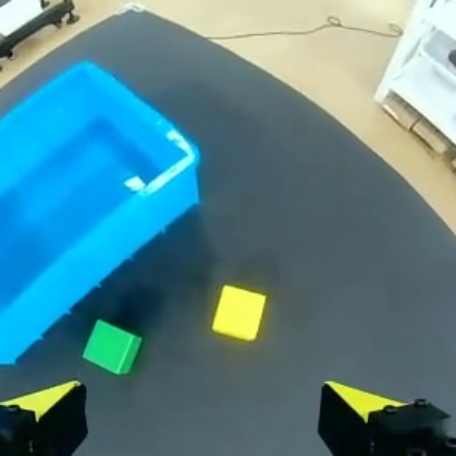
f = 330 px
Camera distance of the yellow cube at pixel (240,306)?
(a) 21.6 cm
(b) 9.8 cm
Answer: a
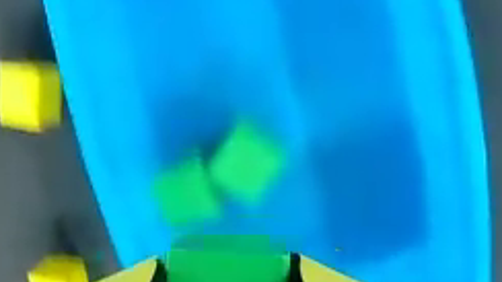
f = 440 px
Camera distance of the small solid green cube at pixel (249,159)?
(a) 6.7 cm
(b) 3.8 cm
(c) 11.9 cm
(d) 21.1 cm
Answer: d
